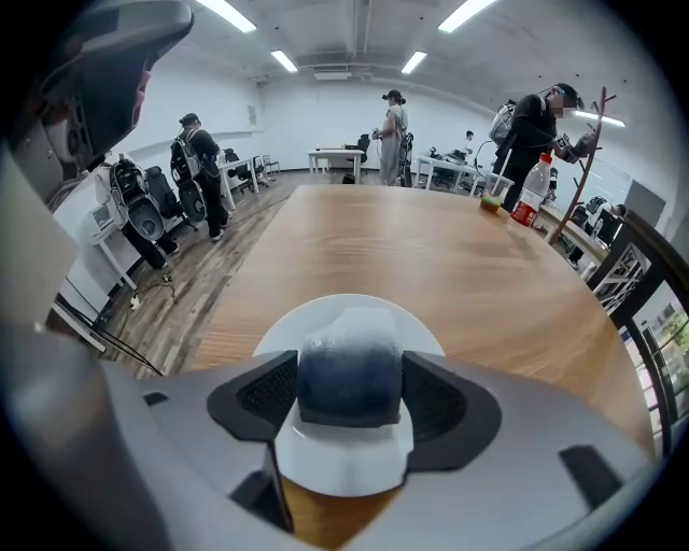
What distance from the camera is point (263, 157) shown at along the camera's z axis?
14.104 ft

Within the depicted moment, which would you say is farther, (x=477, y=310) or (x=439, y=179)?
(x=439, y=179)

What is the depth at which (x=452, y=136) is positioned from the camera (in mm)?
3868

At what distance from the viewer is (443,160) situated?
2.661 metres

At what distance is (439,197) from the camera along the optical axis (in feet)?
1.605

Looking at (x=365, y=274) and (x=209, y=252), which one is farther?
(x=209, y=252)

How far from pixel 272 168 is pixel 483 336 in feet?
22.428

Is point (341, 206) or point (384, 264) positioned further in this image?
point (341, 206)

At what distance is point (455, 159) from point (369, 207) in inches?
153.20

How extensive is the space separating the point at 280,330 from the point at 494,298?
0.867ft

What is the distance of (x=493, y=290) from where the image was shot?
18.8cm

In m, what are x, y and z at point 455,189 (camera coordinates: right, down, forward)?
(3.044, -2.345, 3.798)

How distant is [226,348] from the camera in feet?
0.421

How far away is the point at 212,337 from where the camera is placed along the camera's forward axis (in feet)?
0.439

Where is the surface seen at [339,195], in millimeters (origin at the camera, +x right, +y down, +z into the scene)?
(-23, -228, 450)

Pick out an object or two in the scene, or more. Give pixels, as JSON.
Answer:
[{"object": "round white plate", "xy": [342, 469]}]

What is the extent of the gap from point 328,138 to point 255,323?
6.198 meters

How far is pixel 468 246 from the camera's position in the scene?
268 millimetres
